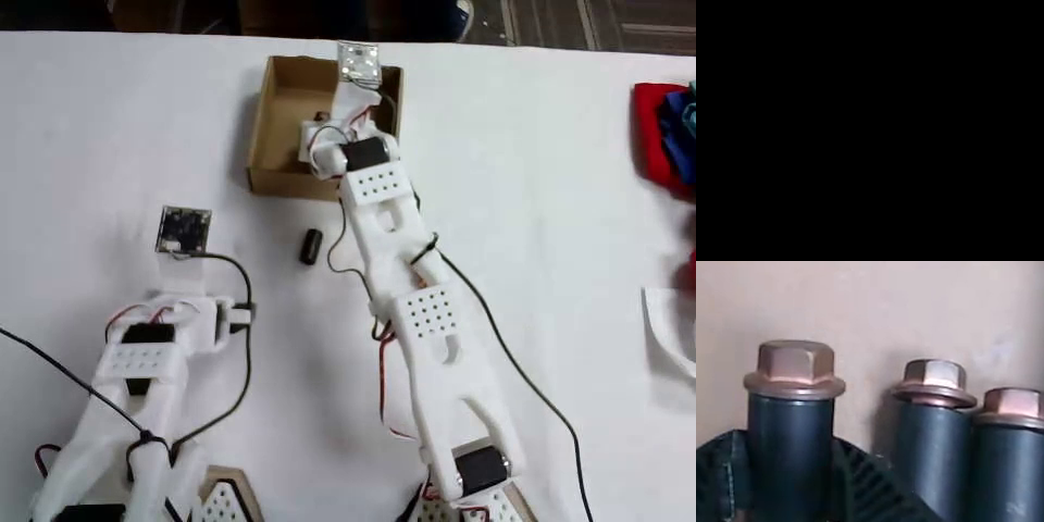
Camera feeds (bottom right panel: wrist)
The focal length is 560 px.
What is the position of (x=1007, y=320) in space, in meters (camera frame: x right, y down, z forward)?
(0.038, -0.020, 0.163)

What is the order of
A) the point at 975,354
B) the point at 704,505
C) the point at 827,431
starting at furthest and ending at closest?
1. the point at 975,354
2. the point at 827,431
3. the point at 704,505

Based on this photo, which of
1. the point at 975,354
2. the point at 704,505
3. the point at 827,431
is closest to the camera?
the point at 704,505

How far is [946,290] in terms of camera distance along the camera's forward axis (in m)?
0.168

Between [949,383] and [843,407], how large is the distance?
34 mm

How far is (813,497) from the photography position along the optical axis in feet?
0.418

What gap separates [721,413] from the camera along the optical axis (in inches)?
6.61

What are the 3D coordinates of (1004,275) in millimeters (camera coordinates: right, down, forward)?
(39, -34, 166)

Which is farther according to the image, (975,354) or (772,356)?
(975,354)

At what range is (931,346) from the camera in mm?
164

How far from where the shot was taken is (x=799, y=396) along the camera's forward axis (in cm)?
12.1

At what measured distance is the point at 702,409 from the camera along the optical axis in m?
0.169

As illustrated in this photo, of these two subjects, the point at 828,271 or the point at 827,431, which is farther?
the point at 828,271

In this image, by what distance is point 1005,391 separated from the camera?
14.2 cm

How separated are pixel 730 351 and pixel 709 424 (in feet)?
0.079

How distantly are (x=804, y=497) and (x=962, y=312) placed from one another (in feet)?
0.242

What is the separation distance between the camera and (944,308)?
166 millimetres

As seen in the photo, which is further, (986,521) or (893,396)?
(893,396)

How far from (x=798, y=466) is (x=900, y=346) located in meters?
0.057

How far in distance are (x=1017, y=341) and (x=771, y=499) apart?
3.22 inches

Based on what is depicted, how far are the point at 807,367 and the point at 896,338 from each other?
0.050 metres

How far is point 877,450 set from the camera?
0.159 meters

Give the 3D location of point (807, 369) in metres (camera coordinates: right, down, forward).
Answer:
(-0.014, -0.005, 0.123)
